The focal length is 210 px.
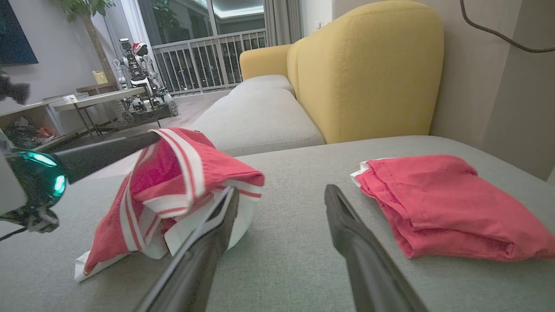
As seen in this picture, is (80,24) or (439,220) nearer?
(439,220)

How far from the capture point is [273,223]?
0.944 ft

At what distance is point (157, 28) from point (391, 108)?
4583mm

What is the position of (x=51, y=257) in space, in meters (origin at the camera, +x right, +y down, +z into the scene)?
(-0.318, 0.118, 0.284)

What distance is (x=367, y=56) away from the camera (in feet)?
1.83

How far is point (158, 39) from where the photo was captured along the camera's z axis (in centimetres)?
375.4

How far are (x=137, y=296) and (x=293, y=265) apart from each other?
171mm

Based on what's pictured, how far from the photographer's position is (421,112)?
24.69 inches

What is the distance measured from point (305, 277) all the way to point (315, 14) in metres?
2.77

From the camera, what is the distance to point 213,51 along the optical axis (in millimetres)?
3738

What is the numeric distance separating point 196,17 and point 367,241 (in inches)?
182.84

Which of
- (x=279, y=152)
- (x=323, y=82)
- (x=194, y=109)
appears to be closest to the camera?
(x=279, y=152)

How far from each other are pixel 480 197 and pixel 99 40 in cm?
424.1

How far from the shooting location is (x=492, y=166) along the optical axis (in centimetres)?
36.4

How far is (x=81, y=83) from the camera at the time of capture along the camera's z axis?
2749mm

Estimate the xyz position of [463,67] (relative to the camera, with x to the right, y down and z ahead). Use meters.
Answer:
(0.473, -0.271, 0.525)

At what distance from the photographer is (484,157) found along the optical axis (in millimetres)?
397

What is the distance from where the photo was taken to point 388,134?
65.6 cm

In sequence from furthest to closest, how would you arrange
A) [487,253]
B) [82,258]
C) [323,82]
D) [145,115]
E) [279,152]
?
[145,115], [323,82], [279,152], [82,258], [487,253]

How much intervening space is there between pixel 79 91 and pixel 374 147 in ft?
11.46

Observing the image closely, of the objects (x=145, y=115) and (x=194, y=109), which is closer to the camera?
(x=145, y=115)

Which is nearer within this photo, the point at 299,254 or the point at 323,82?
the point at 299,254

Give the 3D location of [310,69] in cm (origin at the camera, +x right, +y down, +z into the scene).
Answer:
(14.6, -46.1, 94.9)
